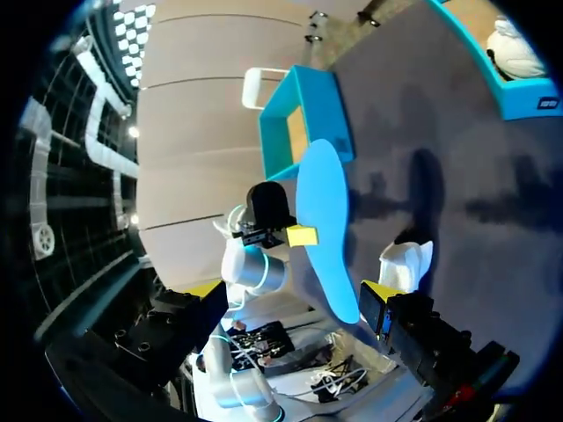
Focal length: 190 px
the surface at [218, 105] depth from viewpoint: 1.498 meters
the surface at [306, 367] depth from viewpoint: 2.383 meters
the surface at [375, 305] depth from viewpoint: 0.089 meters
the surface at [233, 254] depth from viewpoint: 0.421 meters
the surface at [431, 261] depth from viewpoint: 0.312 meters
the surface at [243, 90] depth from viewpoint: 1.543 meters
